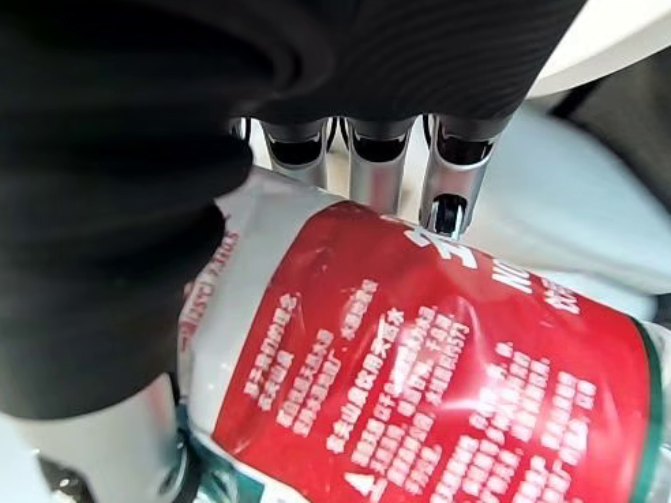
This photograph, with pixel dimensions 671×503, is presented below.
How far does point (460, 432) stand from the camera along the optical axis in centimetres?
8.4

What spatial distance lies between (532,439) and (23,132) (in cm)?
9.7

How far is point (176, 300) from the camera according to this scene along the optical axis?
0.069 metres

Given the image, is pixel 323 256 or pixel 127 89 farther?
pixel 323 256

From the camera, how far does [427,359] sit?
0.088 meters

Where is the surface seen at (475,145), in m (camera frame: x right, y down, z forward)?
(0.041, -0.031, 0.120)

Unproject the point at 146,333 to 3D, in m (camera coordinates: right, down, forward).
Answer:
(-0.030, 0.013, 0.067)

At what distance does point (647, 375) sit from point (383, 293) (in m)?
0.059

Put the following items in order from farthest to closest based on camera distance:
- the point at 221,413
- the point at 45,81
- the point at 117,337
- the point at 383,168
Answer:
1. the point at 383,168
2. the point at 221,413
3. the point at 117,337
4. the point at 45,81

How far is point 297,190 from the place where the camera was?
10.7 cm

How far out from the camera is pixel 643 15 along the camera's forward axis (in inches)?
7.11

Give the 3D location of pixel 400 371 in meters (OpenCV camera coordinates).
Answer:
(0.014, 0.026, 0.087)

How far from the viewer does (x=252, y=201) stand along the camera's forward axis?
105 millimetres

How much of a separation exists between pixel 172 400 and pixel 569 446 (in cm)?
8.1

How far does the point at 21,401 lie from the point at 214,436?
37 mm

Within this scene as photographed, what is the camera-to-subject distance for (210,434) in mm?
89

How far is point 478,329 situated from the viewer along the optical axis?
0.091 m

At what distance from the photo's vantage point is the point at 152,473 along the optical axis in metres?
0.083

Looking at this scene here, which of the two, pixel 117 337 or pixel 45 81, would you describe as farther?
pixel 117 337

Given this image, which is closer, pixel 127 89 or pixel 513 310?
pixel 127 89

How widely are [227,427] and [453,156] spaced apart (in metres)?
0.099

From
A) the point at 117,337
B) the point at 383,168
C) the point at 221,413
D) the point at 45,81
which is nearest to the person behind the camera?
the point at 45,81

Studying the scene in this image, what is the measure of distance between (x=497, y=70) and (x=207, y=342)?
0.081 m
